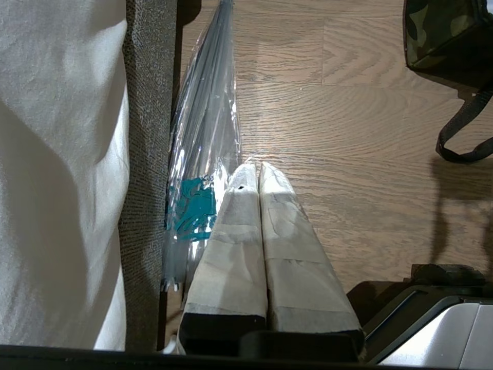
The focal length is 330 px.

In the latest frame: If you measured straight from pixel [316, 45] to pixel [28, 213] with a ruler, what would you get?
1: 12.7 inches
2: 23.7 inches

2

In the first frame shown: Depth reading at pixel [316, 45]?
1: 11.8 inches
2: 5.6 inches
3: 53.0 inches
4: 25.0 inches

4

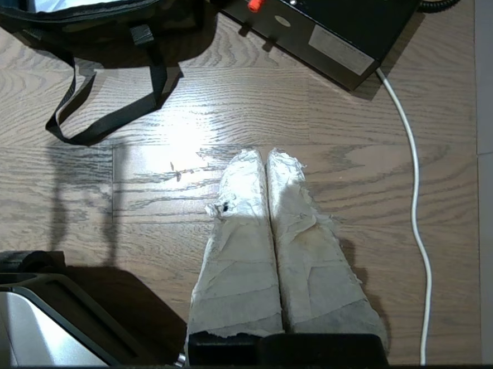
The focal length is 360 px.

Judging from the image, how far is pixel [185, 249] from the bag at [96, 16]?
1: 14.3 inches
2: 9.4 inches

1

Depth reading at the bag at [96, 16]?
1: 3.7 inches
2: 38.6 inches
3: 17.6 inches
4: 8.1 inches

3

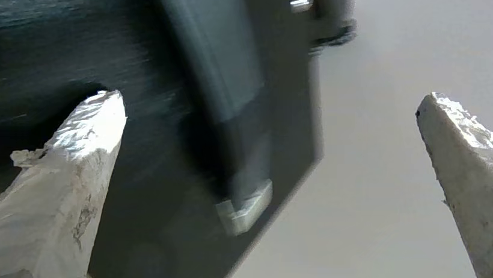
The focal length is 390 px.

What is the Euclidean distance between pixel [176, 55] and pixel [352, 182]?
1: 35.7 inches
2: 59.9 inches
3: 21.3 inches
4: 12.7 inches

4

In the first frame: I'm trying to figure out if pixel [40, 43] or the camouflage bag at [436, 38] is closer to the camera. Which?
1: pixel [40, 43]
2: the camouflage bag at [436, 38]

1

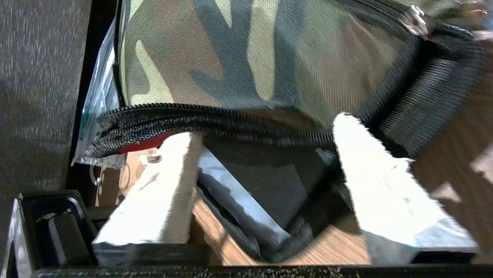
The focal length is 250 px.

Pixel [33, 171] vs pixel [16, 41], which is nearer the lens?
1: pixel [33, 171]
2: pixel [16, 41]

2

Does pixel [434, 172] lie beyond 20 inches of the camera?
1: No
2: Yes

1

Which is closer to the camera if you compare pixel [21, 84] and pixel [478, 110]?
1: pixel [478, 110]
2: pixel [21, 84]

1

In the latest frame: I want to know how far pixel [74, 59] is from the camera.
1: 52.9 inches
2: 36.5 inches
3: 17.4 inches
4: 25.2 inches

4

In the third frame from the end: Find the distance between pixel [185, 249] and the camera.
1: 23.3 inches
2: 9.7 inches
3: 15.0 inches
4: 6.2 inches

1

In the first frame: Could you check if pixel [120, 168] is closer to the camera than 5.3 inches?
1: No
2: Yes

1

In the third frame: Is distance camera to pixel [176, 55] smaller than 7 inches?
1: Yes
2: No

1

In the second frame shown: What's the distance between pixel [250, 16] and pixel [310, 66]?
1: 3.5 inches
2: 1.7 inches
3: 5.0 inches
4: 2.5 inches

3

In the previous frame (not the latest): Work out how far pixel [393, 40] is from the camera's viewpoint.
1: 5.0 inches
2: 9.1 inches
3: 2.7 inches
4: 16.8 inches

4

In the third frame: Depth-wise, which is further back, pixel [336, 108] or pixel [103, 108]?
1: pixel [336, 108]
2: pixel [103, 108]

1

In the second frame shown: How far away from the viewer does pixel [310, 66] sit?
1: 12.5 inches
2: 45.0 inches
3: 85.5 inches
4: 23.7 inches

4

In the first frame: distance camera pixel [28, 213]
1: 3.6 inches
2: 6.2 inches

2

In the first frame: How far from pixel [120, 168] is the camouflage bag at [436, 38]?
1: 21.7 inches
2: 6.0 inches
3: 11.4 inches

1

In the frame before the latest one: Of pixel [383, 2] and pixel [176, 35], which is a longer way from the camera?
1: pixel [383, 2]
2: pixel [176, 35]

1

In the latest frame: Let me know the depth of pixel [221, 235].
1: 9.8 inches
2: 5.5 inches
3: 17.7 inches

3

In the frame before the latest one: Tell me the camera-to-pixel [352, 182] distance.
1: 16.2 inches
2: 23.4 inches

1

